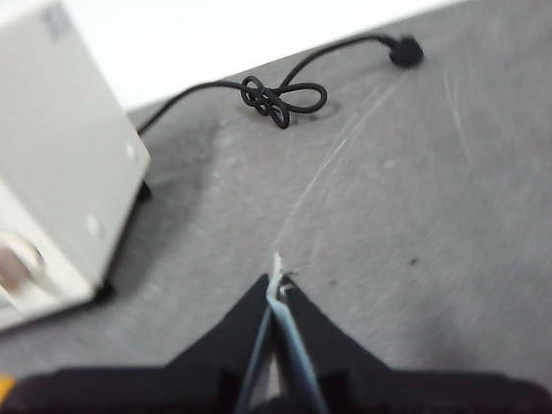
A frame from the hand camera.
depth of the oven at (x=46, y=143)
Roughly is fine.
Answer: ~32 centimeters
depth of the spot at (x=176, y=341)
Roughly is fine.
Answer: ~30 centimeters
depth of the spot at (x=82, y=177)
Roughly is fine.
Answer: ~35 centimeters
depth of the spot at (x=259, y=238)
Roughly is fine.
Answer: ~36 centimeters
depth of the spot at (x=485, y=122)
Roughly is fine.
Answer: ~38 centimeters
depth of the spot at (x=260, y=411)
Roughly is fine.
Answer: ~8 centimeters
